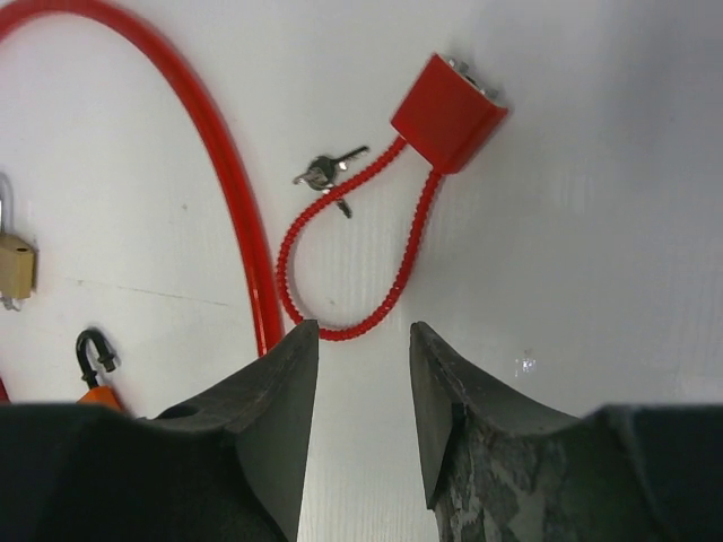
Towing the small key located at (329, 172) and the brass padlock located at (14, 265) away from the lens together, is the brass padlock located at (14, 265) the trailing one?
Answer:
No.
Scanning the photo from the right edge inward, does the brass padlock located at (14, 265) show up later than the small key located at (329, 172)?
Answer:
Yes.
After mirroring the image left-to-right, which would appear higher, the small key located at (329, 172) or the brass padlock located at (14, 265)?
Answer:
The small key.
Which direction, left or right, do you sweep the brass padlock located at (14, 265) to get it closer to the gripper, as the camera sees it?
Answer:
Right.
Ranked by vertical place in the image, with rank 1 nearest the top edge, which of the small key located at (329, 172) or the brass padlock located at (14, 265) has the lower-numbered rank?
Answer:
The small key.
